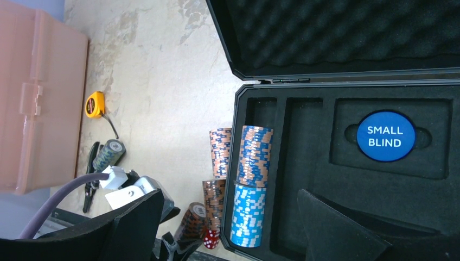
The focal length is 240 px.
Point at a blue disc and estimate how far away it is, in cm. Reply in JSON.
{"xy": [385, 135], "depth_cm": 22.6}
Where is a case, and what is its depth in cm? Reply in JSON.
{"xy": [294, 41], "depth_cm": 25.0}
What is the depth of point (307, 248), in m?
0.250
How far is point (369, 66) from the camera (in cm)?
22.3
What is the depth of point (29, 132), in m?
0.513
